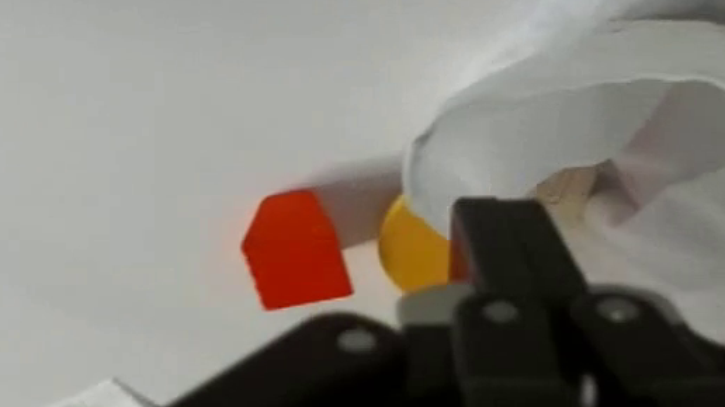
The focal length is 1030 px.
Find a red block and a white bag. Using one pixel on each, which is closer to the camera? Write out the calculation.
Red block: at (295, 270), depth ≈ 44.2 cm
White bag: at (670, 73), depth ≈ 31.9 cm
Depths: 31.9 < 44.2
Closer to the camera: white bag
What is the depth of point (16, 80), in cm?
42.4
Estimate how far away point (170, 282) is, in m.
0.492
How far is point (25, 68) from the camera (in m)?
0.421
